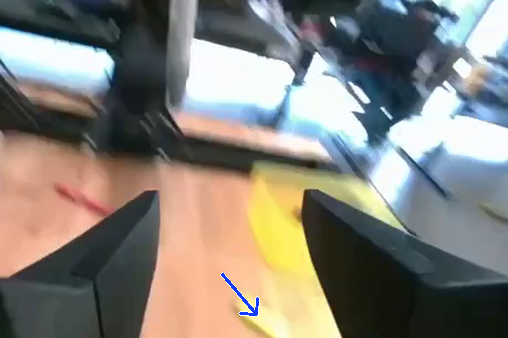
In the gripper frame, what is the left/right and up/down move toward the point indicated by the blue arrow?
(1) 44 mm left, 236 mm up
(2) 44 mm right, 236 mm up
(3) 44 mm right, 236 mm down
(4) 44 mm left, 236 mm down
3
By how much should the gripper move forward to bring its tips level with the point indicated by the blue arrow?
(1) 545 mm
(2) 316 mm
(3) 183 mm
3
